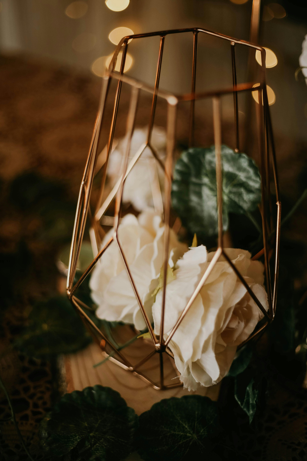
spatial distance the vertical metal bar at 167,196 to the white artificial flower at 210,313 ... 71 millimeters.
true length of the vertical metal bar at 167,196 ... 119 millimeters.
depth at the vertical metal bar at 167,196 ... 196 millimeters.
